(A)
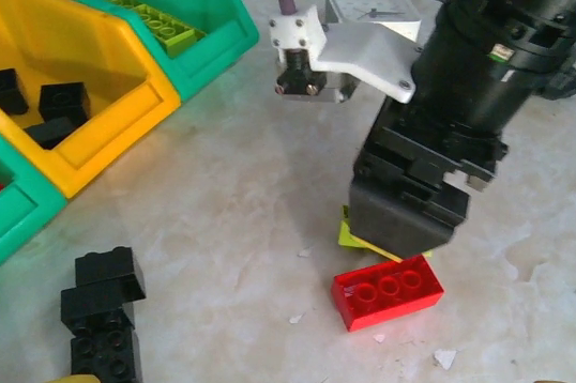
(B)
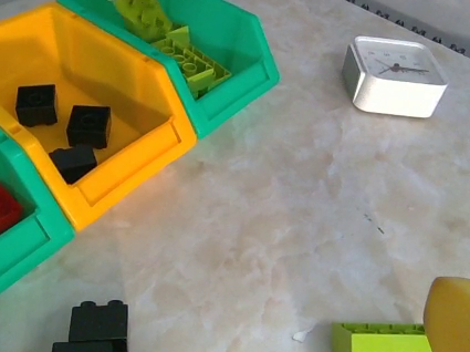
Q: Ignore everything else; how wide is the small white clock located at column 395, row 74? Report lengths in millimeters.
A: 99mm
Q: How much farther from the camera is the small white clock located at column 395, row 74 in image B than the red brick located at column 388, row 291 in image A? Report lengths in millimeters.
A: 164mm
